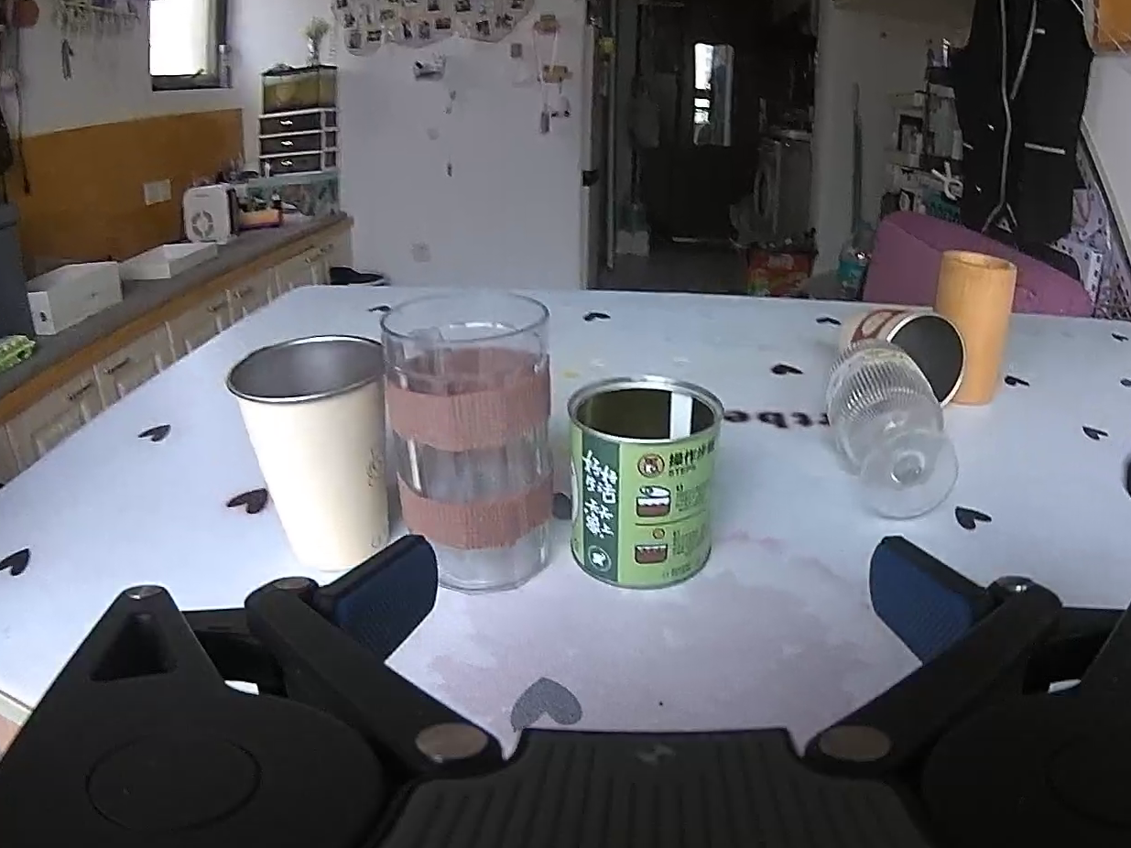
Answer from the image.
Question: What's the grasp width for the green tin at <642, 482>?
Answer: 6.6 cm

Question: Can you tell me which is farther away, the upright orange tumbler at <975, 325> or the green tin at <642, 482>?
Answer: the upright orange tumbler

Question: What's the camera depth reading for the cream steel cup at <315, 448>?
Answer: 27.9 cm

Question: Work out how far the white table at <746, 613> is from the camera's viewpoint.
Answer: 30.8 cm

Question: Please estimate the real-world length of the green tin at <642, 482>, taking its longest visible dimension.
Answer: 10.5 cm

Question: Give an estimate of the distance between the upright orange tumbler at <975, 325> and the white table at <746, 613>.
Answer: 33.8 cm

